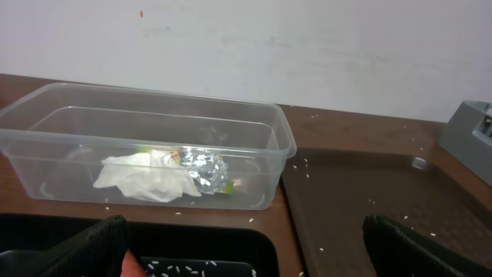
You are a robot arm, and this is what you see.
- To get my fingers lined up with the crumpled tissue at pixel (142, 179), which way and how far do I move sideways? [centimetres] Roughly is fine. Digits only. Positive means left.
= +12
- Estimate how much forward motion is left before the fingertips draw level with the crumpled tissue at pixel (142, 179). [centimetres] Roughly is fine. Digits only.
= 16
